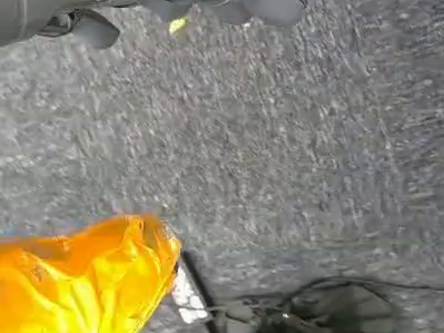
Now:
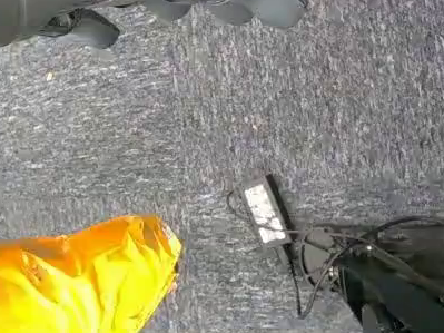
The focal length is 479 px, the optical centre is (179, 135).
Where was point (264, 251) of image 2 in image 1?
[188, 331]
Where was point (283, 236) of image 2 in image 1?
[204, 314]
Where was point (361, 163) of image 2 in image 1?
[269, 230]
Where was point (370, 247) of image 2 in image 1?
[286, 315]
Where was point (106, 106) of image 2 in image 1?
[14, 197]
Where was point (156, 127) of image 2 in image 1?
[67, 214]
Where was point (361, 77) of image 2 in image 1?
[258, 148]
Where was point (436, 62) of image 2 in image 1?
[323, 130]
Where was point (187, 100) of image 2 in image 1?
[96, 184]
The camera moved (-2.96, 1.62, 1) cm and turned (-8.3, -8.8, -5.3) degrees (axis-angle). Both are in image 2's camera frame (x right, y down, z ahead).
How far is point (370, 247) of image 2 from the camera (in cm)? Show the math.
In image 1: (286, 315)
Lens distortion: small
Corrected for the turn = (286, 315) rotated by (8.3, 8.8, 5.3) degrees = (346, 258)
Disparity in x = 346 − 370 = -24 px
Pixels from centre = 346 − 179 = 167 px
Depth = (focal length × move right − pixels from centre × move ahead) / disparity = (479 × (-2.96) − 167 × 1) / (-24) = (-1417.84 − 167) / (-24) = -1584.84 / (-24) = 66.0 cm
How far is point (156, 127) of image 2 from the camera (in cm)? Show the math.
In image 1: (67, 214)
Lens distortion: small
Corrected for the turn = (67, 214) rotated by (8.3, 8.8, 5.3) degrees = (140, 136)
Disparity in x = 140 − 156 = -16 px
Pixels from centre = 140 − 179 = -39 px
Depth = (focal length × move right − pixels from centre × move ahead) / disparity = (479 × (-2.96) − (-39) × 1) / (-16) = (-1417.84 − (-39)) / (-16) = -1378.84 / (-16) = 86.2 cm
